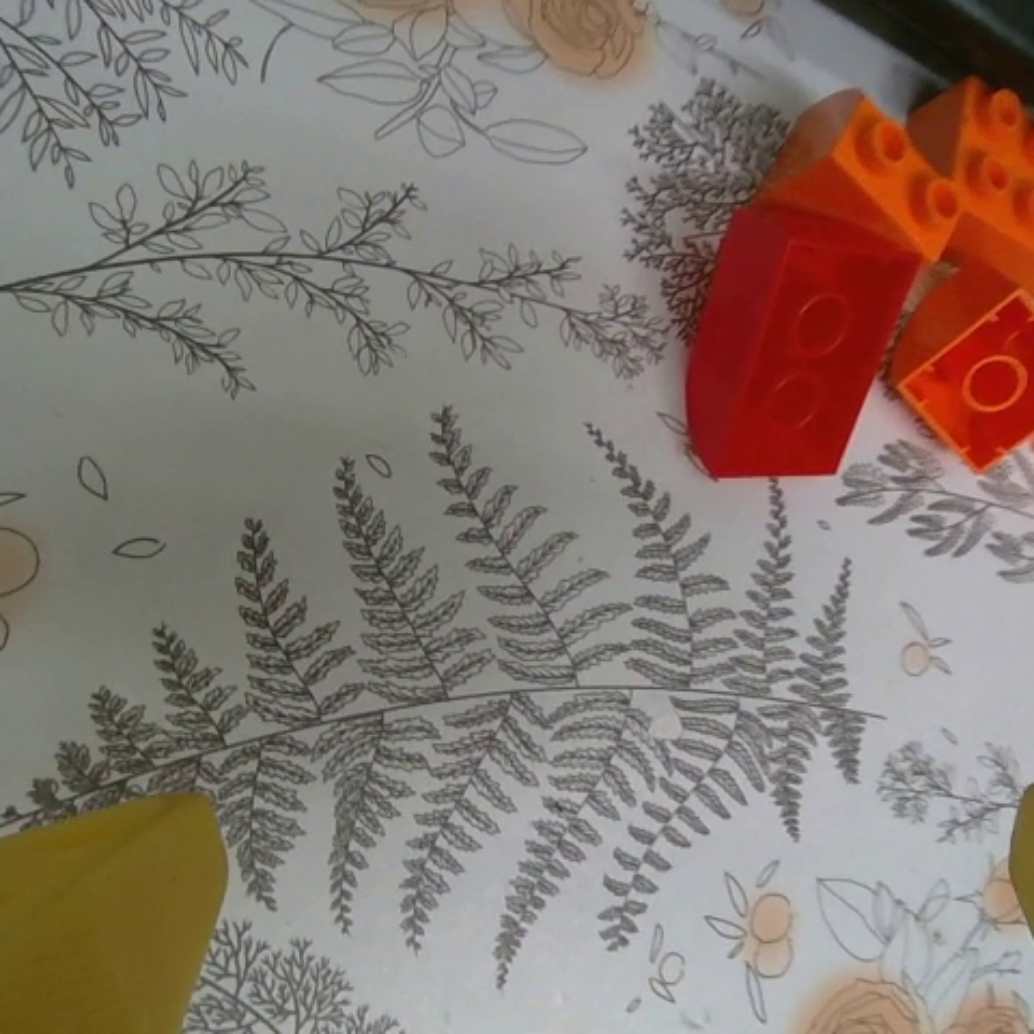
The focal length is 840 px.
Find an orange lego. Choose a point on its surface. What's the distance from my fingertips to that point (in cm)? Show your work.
Where the fingertips would meet: pixel (620, 825), depth ~ 9.4 cm
Orange lego: pixel (847, 166), depth ~ 15.8 cm
Forward = object depth - fingertip depth = 15.8 - 9.4 = 6.4 cm
Right of the fingertips ~ 4.4 cm
Down from the fingertips ~ -10.1 cm
Distance = sqrt(forward**2 + right**2 + down**2) = sqrt(6.4**2 + 4.4**2 + (-10.1)**2) = 12.7 cm
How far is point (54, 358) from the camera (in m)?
0.125
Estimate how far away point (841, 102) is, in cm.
17.0
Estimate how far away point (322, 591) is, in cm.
13.9
